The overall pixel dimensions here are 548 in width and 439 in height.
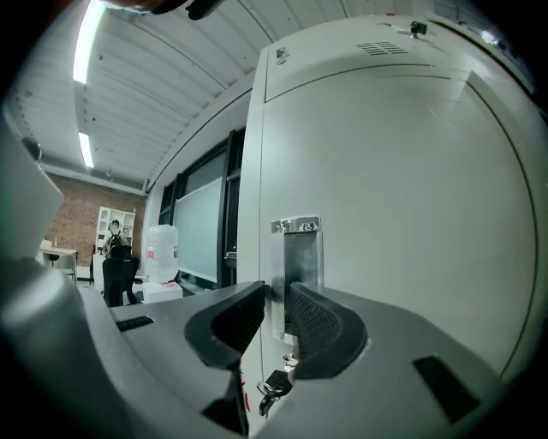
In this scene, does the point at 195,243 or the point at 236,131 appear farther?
the point at 195,243

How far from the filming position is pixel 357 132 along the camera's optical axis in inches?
3.30

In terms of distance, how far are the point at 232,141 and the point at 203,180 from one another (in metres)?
0.832

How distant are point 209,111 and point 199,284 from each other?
2.290 metres

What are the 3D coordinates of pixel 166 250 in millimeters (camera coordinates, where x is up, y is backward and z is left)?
(-247, -816, 838)

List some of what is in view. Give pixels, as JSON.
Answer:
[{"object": "key", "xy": [271, 389]}, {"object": "white locker door", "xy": [402, 213]}]

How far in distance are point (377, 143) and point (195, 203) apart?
2.100 metres

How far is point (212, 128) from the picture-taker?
4.407ft

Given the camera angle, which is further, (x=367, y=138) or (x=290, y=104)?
(x=290, y=104)

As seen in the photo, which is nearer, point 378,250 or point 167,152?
point 378,250

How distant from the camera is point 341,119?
9.2 centimetres

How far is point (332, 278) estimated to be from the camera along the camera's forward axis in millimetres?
97

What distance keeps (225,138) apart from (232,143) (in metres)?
0.313

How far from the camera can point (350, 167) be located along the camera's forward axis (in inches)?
3.32

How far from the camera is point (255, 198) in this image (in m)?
0.125

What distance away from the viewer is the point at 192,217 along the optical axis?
174.7 cm

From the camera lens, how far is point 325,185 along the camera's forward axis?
0.092 metres

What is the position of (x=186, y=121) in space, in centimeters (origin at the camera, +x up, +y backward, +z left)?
(142.2, -140.3, 129.4)
